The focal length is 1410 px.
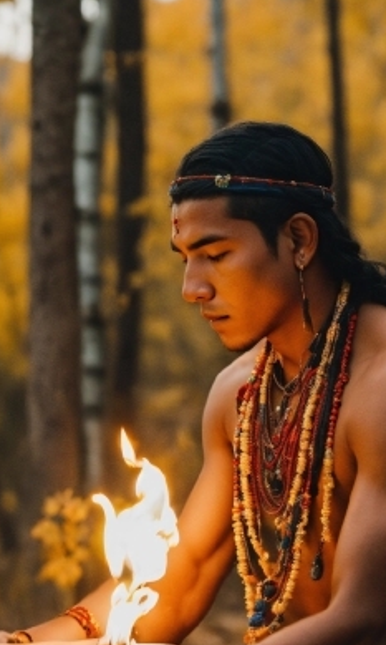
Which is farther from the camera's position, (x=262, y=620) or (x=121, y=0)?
(x=121, y=0)

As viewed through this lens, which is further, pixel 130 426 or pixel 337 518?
pixel 130 426

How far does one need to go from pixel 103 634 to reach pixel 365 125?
73.5 ft

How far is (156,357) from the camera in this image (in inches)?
809

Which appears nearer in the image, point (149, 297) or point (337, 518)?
point (337, 518)

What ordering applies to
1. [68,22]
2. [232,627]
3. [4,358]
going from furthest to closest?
[4,358] > [232,627] > [68,22]

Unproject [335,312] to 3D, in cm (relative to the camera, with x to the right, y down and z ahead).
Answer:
(37, -3, 365)

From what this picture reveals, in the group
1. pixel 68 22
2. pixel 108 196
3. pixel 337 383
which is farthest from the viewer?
pixel 108 196

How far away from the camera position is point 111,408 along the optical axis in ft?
32.1

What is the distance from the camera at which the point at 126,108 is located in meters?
9.58

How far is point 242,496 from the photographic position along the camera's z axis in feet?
12.3

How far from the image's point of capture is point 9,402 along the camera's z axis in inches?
615

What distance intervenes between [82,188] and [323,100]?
62.3ft

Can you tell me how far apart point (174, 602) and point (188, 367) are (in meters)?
13.3

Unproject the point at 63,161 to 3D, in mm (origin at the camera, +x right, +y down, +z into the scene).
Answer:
(-591, -731, 6615)

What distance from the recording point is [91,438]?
29.6ft

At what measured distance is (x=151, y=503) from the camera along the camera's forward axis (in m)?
3.46

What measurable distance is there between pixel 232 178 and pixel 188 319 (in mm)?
15321

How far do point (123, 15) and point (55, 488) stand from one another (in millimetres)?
3999

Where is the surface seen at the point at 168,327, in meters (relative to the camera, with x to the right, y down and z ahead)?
(-0.33, 0.07, 19.08)

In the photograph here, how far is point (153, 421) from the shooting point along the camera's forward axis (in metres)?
16.4

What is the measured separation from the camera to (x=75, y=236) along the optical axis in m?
6.69

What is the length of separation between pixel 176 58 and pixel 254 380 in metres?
23.7
